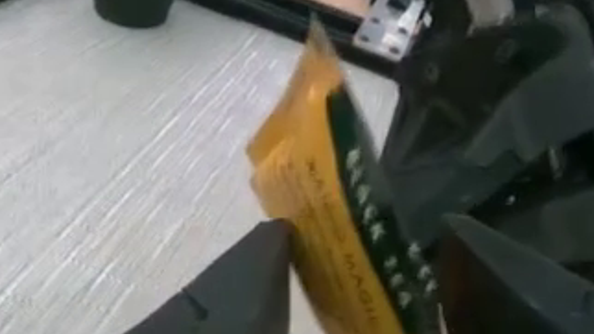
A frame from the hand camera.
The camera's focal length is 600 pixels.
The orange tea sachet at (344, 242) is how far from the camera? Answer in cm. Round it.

9 cm

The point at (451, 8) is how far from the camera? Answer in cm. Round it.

18 cm

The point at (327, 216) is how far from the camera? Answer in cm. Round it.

10 cm

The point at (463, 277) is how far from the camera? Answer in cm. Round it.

9 cm

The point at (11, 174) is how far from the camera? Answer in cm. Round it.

35 cm

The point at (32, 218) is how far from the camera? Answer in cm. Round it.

33 cm

